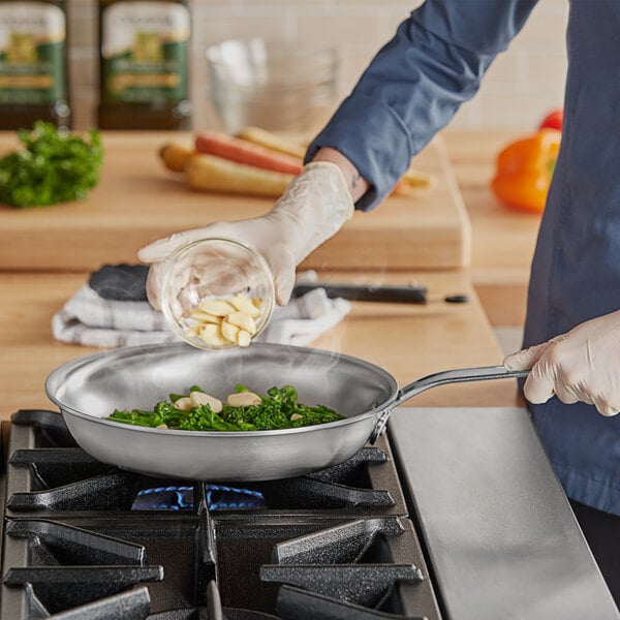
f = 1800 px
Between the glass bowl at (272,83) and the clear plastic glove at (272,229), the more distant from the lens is the glass bowl.
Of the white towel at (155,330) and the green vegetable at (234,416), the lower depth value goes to the green vegetable.
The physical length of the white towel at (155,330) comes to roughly 0.3 m.
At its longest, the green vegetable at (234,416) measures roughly 0.2 m.
